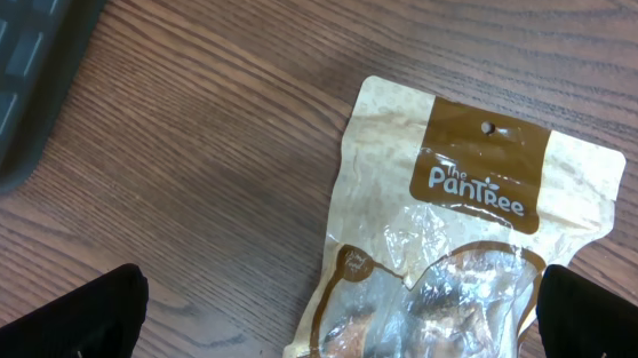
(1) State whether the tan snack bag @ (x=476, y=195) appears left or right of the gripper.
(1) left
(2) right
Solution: 2
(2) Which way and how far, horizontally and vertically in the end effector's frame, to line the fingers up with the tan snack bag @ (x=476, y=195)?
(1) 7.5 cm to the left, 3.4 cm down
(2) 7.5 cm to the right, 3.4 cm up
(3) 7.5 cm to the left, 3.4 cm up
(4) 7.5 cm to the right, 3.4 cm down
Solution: 4
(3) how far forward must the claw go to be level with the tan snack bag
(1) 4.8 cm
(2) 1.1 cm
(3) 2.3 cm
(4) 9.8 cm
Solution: 4
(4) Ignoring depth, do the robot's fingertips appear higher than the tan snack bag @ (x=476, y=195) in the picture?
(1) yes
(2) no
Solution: 2
